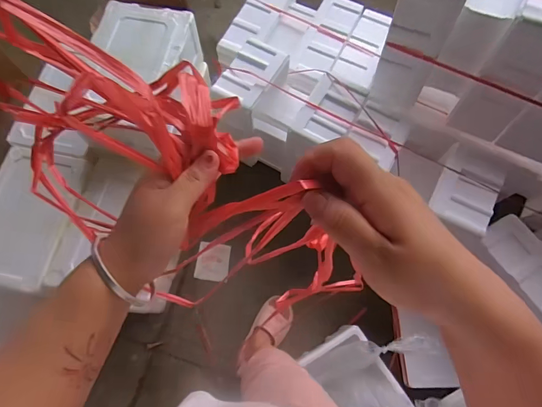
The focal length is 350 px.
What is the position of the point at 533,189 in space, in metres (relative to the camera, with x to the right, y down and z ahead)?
(0.868, -0.045, 1.200)

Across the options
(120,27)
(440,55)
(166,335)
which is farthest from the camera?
(166,335)

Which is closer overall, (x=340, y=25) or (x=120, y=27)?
(x=120, y=27)

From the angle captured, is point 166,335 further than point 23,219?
Yes

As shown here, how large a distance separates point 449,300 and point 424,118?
3.621 ft

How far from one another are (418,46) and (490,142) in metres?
0.392

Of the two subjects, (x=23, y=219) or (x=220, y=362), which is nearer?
(x=23, y=219)

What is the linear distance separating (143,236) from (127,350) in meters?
1.055

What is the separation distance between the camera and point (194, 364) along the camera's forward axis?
1163mm

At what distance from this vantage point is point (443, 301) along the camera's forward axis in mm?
195

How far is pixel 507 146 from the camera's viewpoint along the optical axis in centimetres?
110.0

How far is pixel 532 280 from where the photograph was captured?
3.166ft

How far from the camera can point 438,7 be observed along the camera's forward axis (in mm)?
870

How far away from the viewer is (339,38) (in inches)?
50.02

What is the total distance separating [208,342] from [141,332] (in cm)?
22.9

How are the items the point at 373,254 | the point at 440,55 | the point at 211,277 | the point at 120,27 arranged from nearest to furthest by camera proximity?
1. the point at 373,254
2. the point at 120,27
3. the point at 440,55
4. the point at 211,277

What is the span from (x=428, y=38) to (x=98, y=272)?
1001 mm

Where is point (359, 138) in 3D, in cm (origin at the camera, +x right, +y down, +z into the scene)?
(25.4, -18.9, 101.8)

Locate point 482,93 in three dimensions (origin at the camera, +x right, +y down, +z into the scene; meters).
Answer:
(0.595, -0.311, 1.013)

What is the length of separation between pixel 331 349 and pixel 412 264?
97.0 cm

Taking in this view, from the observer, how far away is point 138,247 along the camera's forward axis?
24.3cm

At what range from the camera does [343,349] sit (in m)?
1.050

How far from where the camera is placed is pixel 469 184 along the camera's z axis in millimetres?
966
